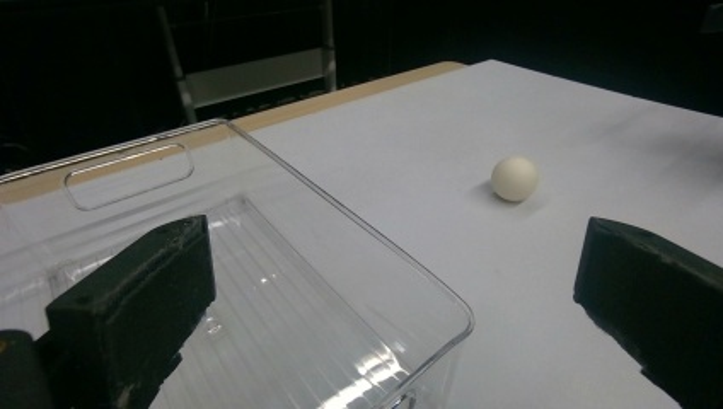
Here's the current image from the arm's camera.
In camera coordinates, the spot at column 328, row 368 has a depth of 21.4 cm.
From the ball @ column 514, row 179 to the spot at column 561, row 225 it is 5.7 cm.
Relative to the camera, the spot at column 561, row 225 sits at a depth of 31.8 cm.
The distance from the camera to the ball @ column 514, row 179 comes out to 32.0 cm.
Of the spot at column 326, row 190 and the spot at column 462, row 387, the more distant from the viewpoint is the spot at column 326, row 190.
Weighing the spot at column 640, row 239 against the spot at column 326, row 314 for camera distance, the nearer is the spot at column 640, row 239.
